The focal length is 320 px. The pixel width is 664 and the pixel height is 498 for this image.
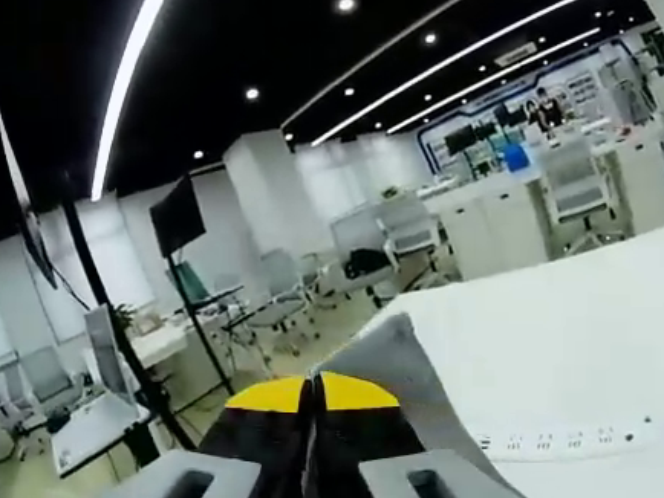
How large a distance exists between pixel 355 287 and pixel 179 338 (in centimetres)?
140.1

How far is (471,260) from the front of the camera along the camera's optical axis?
255.5 cm

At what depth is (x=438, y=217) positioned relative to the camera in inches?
108.09

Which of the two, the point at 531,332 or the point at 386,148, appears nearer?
the point at 531,332

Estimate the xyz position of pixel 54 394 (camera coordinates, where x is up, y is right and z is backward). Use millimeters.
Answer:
(-1584, -2776, -2145)

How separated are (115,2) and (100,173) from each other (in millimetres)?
2221

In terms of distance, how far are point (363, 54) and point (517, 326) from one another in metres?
3.84

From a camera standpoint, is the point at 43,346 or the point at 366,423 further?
the point at 43,346

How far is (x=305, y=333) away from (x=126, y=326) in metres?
1.85

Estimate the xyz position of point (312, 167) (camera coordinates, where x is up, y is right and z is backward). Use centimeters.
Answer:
(135.7, -30.6, -526.4)

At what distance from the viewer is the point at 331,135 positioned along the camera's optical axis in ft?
17.37

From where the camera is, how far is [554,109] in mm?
4199

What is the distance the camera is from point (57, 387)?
87.18 inches

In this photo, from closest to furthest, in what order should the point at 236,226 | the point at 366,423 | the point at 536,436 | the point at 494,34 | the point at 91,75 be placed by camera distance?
1. the point at 366,423
2. the point at 536,436
3. the point at 91,75
4. the point at 494,34
5. the point at 236,226

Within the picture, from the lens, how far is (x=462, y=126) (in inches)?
203.25

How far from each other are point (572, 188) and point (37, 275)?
6096mm

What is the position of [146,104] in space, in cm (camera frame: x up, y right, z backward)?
(153.5, -196.1, -279.6)

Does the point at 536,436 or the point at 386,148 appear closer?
the point at 536,436

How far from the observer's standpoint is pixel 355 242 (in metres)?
2.93

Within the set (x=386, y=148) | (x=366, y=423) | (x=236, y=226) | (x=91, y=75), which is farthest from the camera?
(x=386, y=148)

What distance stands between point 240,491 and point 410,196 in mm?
2822

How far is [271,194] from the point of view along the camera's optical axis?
4274mm

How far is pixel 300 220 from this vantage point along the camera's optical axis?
4.46 meters
